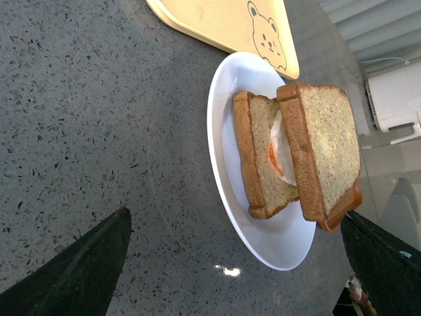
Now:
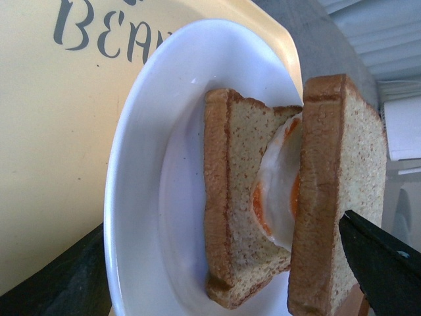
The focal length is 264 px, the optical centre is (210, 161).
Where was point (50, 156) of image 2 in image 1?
out of view
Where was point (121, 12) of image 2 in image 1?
out of view
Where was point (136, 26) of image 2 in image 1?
out of view
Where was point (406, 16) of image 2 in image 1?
out of view
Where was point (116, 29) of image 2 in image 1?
out of view
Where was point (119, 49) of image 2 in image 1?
out of view
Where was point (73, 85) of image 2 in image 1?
out of view
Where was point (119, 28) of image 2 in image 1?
out of view
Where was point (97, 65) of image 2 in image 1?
out of view
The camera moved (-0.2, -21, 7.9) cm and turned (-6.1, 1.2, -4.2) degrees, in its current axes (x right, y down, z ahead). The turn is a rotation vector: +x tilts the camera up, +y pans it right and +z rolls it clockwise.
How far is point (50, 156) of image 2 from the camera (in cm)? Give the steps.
Same point in image 1: out of view, so can't triangulate
Depth ≈ 9.4 cm
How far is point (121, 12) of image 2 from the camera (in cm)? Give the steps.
Same point in image 1: out of view, so can't triangulate
Depth ≈ 12.4 cm
